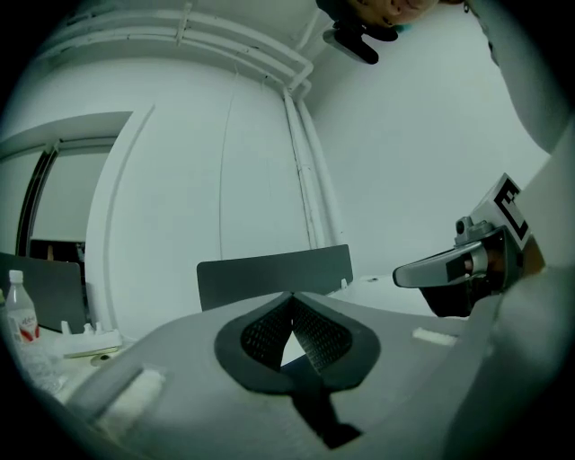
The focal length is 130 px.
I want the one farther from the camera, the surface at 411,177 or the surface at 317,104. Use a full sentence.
Checking the surface at 411,177 against the surface at 317,104, the farther from the camera turns out to be the surface at 317,104.

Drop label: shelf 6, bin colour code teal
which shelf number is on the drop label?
The drop label says shelf 6.

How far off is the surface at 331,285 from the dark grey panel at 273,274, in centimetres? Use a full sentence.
From the dark grey panel at 273,274 to the surface at 331,285 it is 36.0 centimetres.

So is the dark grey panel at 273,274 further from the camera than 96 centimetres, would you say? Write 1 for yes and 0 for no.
0

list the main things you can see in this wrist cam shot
bottle, dark panels, white pipes, window, another gripper with a marker

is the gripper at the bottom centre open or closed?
looks closed, tips touching

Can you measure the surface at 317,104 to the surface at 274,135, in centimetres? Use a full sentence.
A string stretched from the surface at 317,104 to the surface at 274,135 would measure 107.3 centimetres.

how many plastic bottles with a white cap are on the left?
one

